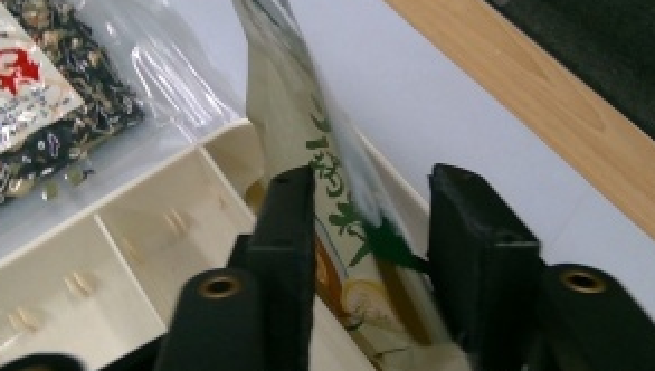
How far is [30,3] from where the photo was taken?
0.28 metres

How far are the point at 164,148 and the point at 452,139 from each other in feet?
0.54

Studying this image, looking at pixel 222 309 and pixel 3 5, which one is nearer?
pixel 222 309

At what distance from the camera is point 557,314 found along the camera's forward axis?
0.06 metres

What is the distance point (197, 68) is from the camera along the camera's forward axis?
28.2 centimetres

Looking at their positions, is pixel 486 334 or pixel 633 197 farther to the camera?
pixel 633 197

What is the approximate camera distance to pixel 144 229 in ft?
0.73

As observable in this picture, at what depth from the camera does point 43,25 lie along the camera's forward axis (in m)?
0.27

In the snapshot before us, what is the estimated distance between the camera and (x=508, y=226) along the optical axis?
75mm

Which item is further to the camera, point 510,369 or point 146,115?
point 146,115

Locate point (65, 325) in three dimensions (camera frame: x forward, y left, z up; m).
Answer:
(0.220, 0.117, -0.063)

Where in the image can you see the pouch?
(329,182)

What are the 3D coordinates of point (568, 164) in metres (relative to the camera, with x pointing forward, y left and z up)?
(0.286, -0.143, 0.013)

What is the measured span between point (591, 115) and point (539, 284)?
0.980 feet

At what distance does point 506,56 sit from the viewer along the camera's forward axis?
0.34m

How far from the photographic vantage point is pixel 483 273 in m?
0.07

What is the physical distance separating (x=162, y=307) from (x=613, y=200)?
268 millimetres

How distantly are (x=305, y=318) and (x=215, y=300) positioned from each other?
15 millimetres
